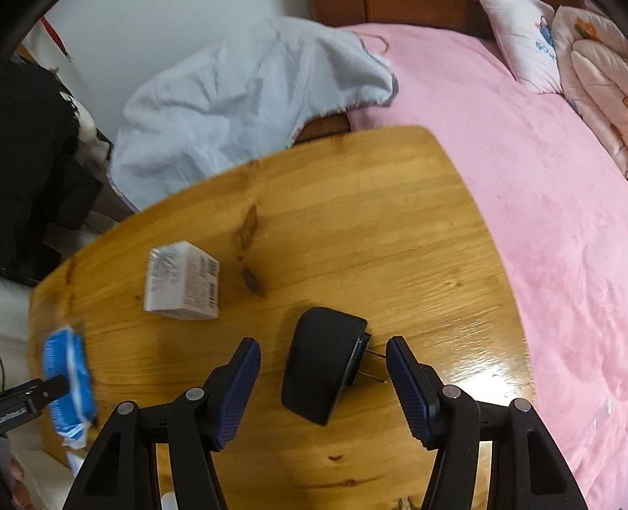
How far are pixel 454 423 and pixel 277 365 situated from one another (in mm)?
111

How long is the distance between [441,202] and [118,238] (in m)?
0.293

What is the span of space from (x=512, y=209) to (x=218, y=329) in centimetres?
34.5

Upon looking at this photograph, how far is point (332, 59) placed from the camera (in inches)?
11.00

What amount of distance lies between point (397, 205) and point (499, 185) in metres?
0.214

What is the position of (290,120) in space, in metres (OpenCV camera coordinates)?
(-0.032, -0.184, 0.309)

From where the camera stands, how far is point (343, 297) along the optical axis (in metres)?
0.149

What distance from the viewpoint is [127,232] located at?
0.661 ft

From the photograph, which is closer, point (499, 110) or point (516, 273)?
point (516, 273)

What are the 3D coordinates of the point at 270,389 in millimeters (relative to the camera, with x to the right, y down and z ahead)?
(-28, 82, 138)

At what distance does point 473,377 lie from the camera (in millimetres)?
119

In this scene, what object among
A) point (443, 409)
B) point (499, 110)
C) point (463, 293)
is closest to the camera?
point (443, 409)

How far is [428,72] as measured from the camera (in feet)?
0.968

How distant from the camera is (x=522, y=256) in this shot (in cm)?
22.6

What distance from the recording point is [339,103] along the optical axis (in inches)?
11.52

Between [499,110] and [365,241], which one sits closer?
[365,241]

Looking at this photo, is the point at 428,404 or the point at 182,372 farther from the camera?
the point at 182,372

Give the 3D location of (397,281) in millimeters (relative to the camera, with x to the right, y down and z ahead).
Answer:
(51, 16, 146)

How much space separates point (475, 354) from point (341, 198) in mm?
136

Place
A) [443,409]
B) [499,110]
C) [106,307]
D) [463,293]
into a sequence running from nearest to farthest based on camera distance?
[443,409], [463,293], [106,307], [499,110]

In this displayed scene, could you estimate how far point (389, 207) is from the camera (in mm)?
163

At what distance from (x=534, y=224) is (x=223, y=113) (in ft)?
1.514

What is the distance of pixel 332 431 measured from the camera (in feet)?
0.404
